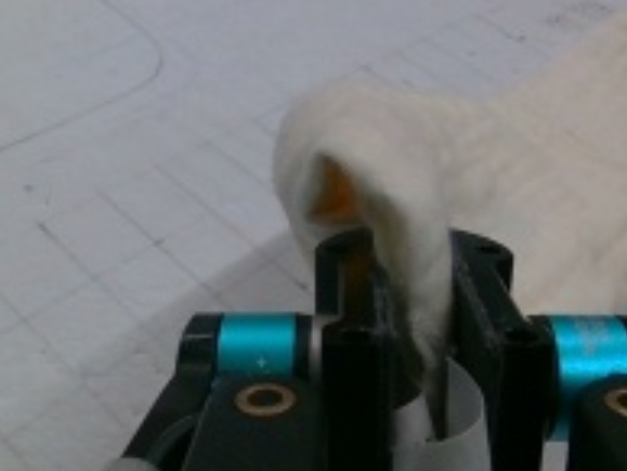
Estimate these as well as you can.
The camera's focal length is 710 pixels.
Operator: Less than 3.4cm between the lens and the point at (x=212, y=368)?
Robot: Nope.
Operator: Quick one: depth of the point at (x=180, y=102)? Roughly is fine.
Robot: It's about 24cm away.
Operator: How far is it from the point at (x=485, y=336) over to the point at (x=596, y=271)? Roughly is fine.
Robot: ~13cm
Operator: Need the closer of the point at (x=485, y=336) and the point at (x=547, y=144) to the camera.
Robot: The point at (x=485, y=336), by the look of it.
